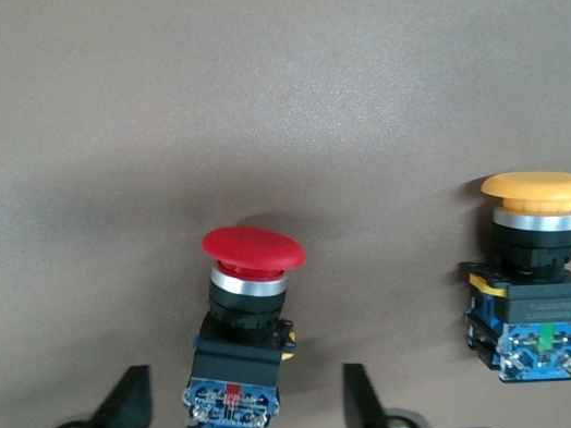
whats the distance gripper tips -> the red-capped button
I need it in meters. Return JSON. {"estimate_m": 0.053}
